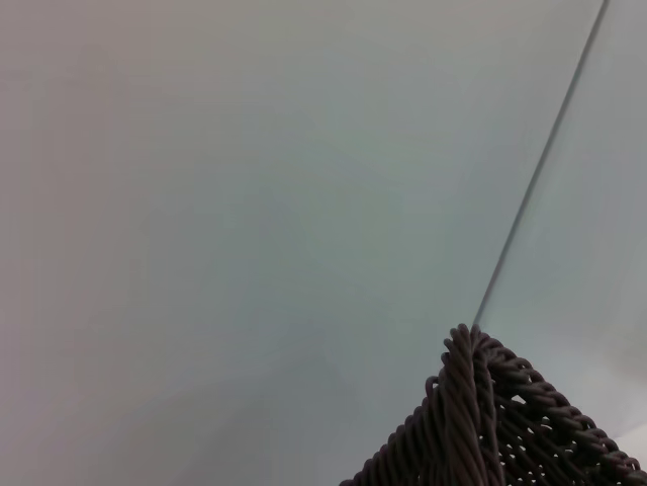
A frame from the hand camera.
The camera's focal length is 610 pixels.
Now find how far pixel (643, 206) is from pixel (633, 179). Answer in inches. The segment joining pixel (633, 179) and pixel (643, 206) has a length of 1.6 in.
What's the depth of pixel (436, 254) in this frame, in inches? From the viewpoint of this photo, pixel (436, 254) is 13.8 in away.
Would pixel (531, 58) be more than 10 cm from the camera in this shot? Yes.
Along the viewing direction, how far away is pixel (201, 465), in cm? Pixel (201, 465) appears at a camera distance of 30.6 cm.
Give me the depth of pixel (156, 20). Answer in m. The estimated depth of pixel (156, 20) from the camera is 0.203 m.
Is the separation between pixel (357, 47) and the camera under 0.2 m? No.
